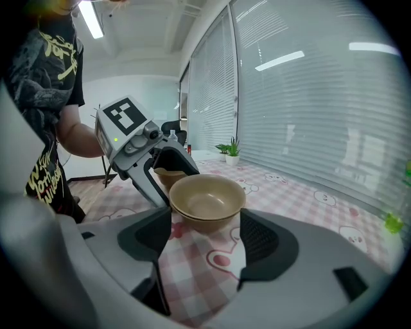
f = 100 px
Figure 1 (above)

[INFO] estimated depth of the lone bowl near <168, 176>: 21.5 centimetres.
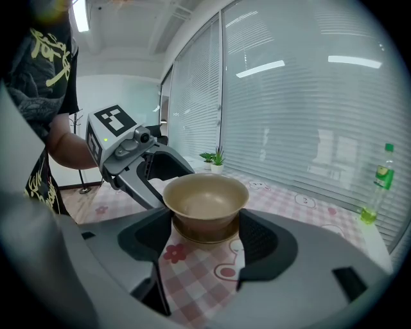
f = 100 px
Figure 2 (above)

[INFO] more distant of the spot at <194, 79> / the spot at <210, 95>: The spot at <194, 79>.
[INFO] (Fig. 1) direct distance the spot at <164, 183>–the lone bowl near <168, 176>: 2.7 centimetres.
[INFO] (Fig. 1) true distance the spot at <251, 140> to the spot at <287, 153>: 20.7 centimetres.
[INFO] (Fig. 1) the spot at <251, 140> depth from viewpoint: 50.2 centimetres.
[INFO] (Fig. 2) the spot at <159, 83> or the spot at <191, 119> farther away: The spot at <159, 83>.
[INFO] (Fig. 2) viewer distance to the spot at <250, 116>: 44.0 centimetres.
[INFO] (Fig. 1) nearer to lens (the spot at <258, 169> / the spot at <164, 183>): The spot at <164, 183>.
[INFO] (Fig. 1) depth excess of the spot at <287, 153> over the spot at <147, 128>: 19.8 centimetres.
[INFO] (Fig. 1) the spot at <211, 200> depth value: 18.0 centimetres.
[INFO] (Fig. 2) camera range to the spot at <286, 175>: 34.5 centimetres.
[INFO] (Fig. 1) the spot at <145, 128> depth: 14.0 centimetres.
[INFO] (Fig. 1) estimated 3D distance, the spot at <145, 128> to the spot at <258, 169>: 44.0 centimetres.
